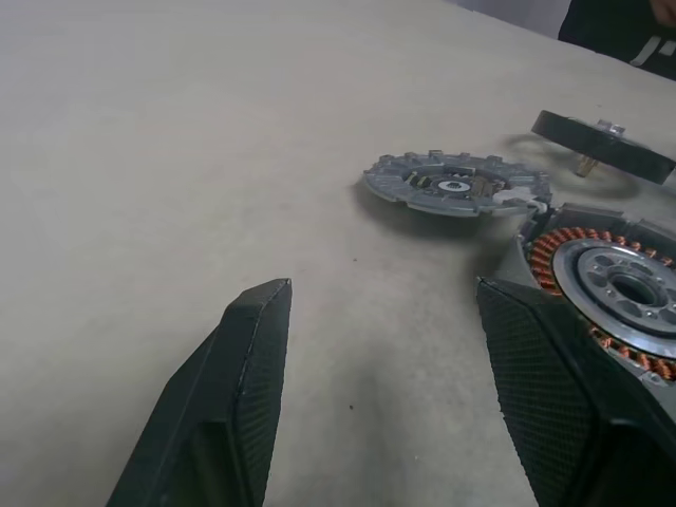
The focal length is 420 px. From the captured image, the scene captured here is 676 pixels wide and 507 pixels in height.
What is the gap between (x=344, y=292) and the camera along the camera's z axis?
16.3 cm

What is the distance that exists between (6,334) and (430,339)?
5.48 inches

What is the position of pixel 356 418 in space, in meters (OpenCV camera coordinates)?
(0.005, 0.048, 0.124)

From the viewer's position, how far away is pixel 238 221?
187 mm

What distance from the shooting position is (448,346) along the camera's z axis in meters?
0.150

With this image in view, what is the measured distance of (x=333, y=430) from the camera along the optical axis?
0.121m

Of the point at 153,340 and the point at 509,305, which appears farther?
the point at 153,340

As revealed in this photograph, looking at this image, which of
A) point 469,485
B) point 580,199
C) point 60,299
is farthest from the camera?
point 580,199

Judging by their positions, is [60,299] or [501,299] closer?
[501,299]

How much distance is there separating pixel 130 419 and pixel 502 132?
0.292 meters

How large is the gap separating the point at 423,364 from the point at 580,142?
179 mm

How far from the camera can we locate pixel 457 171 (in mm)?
222

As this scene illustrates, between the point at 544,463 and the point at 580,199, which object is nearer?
the point at 544,463

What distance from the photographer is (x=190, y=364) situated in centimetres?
6.9

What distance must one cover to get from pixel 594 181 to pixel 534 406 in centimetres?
24.6

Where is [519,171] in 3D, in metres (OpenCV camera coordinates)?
(0.091, -0.043, 0.209)

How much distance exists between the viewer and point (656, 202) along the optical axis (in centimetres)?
26.0

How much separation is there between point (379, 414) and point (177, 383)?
76 mm

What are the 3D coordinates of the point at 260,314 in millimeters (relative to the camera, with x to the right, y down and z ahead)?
(-14, 11, 77)

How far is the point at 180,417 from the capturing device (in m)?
0.061

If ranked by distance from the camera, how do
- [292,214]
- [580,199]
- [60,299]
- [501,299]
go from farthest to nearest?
[580,199] > [292,214] > [60,299] > [501,299]

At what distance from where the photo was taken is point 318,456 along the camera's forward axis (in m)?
0.114

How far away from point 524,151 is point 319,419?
0.793 feet
